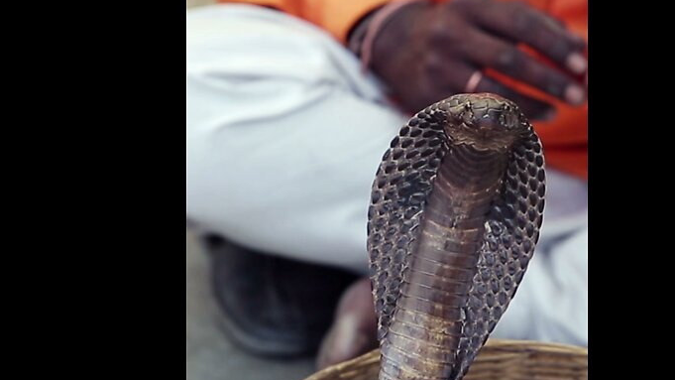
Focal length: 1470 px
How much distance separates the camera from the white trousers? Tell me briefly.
4.0ft from the camera.

